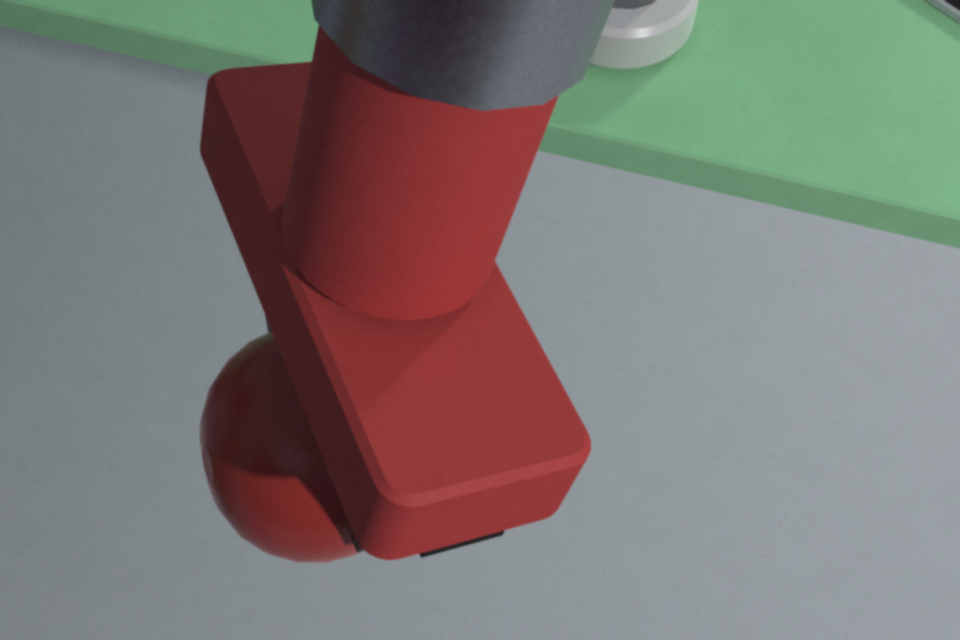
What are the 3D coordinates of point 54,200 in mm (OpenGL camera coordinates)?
(-617, 173, -1809)

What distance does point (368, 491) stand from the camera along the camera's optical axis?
0.262 m

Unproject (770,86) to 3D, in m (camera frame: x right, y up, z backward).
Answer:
(0.185, 0.148, -0.793)

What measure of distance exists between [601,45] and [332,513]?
0.513m

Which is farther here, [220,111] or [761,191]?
[761,191]

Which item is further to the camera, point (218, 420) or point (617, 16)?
point (617, 16)

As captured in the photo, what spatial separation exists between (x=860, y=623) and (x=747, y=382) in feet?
1.130

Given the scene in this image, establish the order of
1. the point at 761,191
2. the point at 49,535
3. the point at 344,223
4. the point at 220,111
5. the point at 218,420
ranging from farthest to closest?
1. the point at 49,535
2. the point at 761,191
3. the point at 218,420
4. the point at 220,111
5. the point at 344,223

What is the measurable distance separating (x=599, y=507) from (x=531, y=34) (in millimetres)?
1397

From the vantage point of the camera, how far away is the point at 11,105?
190.0 cm

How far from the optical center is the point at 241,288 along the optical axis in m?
1.738

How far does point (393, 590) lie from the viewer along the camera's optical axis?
1518 mm

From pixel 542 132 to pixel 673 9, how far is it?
554mm

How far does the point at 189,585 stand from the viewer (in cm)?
151.6

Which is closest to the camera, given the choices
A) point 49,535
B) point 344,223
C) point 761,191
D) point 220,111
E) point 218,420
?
point 344,223

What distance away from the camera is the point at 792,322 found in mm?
1727

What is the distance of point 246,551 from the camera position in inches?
60.62

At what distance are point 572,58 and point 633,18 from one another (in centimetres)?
56.4

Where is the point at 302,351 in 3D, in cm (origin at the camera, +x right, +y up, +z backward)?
(-4.1, -0.7, -28.6)

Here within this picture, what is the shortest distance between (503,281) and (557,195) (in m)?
1.544

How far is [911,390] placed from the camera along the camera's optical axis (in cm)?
167.5

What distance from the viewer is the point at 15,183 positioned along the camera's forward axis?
1.824m

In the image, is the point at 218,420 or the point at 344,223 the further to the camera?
the point at 218,420
